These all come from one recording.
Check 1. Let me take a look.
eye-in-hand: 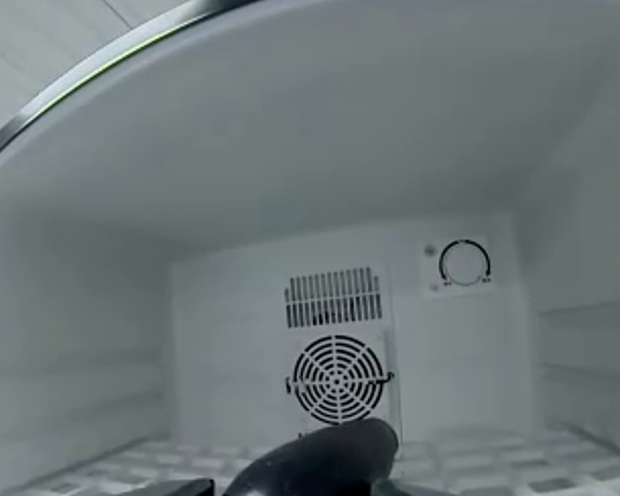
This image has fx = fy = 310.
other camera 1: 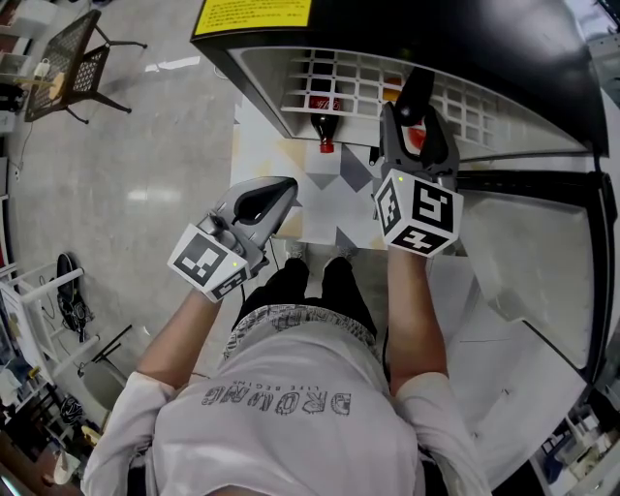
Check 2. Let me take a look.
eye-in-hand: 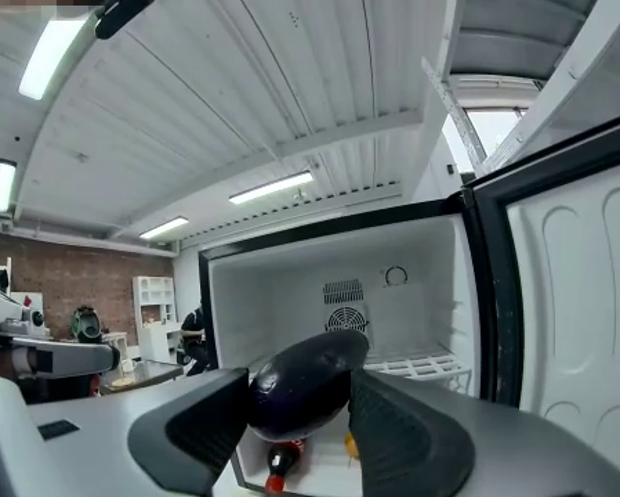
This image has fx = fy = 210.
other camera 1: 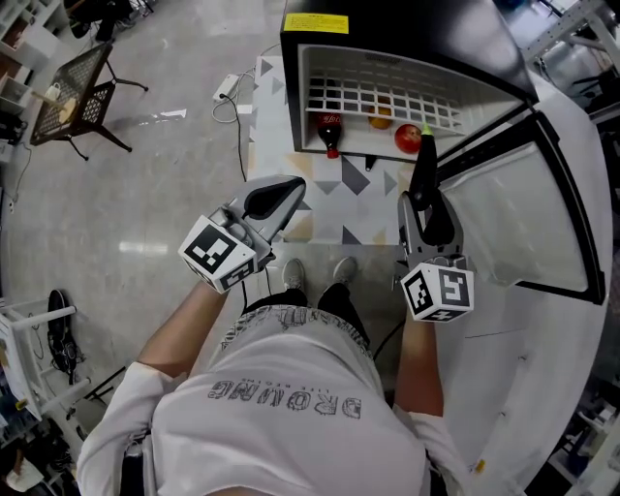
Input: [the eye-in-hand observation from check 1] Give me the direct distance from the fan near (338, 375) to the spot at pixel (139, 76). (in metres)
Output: 0.241
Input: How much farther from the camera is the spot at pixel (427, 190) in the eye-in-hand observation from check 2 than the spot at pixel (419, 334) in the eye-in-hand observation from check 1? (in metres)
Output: 3.326
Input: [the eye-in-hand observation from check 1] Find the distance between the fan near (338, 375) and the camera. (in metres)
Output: 0.245
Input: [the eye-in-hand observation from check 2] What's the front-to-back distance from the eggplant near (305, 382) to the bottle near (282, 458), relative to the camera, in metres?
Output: 0.175
